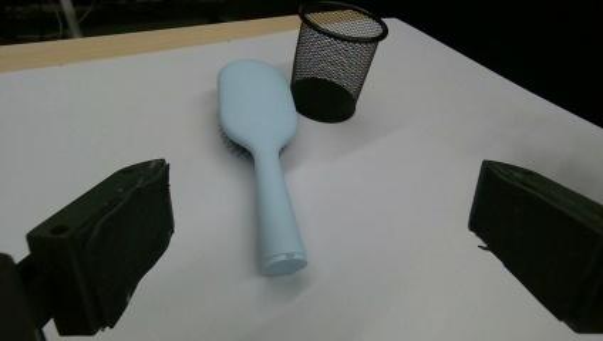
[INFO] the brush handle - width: 2.5 cm
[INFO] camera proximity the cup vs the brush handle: The brush handle
